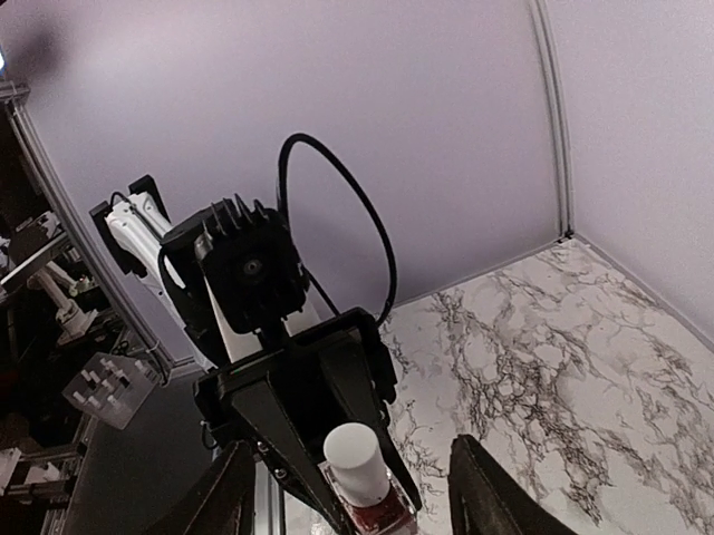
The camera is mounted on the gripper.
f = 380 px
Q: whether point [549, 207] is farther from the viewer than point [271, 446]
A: yes
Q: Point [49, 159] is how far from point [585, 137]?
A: My estimate is 1093 millimeters.
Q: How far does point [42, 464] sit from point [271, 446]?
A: They're about 969 millimeters apart.
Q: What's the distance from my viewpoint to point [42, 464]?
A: About 648 millimeters.
